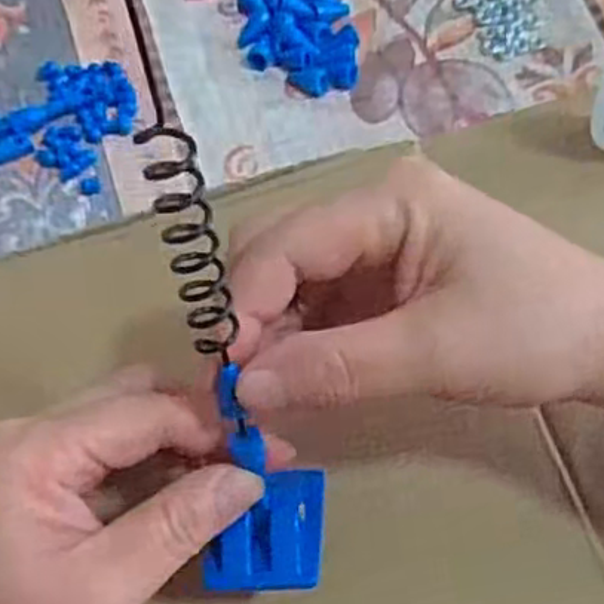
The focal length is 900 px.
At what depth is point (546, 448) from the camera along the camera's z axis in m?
0.311

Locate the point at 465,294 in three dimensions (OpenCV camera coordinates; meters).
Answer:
(0.042, -0.002, 0.228)

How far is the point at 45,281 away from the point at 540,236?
197 mm

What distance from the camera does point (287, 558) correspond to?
26.1cm

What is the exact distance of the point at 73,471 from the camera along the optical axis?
0.792 feet

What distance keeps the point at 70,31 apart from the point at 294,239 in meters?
0.233

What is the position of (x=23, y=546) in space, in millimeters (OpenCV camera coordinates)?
(-71, 63, 231)

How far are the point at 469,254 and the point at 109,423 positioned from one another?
10.6 cm

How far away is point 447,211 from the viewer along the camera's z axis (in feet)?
0.767

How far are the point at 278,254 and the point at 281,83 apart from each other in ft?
0.602

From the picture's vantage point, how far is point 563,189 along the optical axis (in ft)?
1.190

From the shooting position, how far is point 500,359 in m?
0.227

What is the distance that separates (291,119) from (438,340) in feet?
0.615

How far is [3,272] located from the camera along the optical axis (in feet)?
1.170

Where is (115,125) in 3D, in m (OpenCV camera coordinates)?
(-0.075, -0.070, 0.394)

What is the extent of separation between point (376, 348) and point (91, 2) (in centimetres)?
26.5

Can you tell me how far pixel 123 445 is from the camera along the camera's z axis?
24.7cm

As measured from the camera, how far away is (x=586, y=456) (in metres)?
0.305
